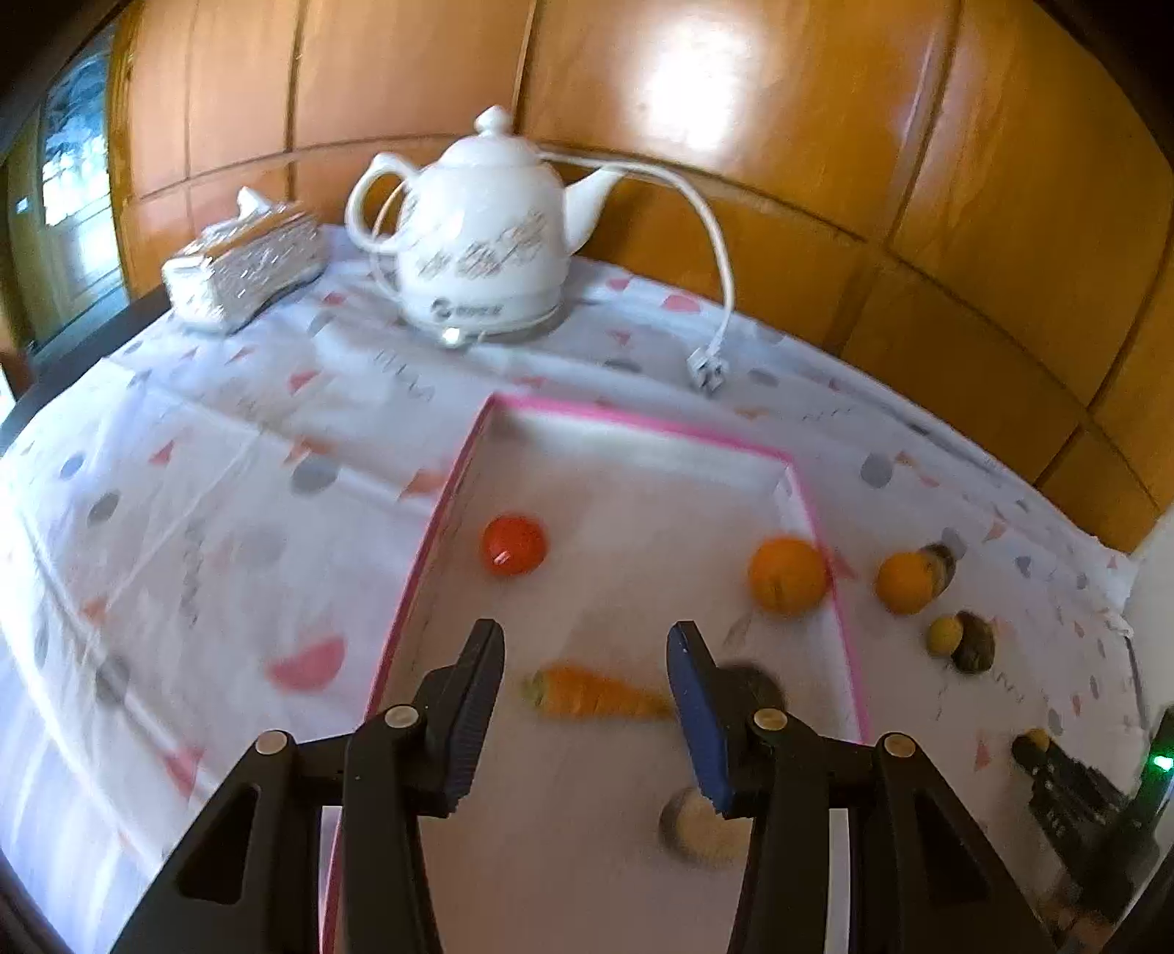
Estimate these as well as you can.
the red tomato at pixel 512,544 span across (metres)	0.030
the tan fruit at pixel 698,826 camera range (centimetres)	11.8
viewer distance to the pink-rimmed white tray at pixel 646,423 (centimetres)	25.6
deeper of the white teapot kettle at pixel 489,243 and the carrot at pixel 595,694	white teapot kettle
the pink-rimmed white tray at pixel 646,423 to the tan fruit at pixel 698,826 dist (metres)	0.207
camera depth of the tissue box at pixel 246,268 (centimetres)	30.9
